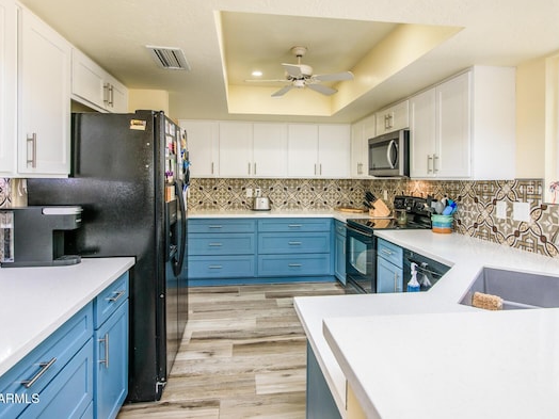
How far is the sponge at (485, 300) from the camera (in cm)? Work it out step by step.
Endpoints: (471, 298), (503, 305)
True span ≈ 13.6 cm
Apparent span = √((503 - 471)² + (305 - 298)²) = 33 px
Focal length ≈ 360 px
Distance = focal length · true span / apparent span = 360 · 13.6 / 33 = 148.4 cm
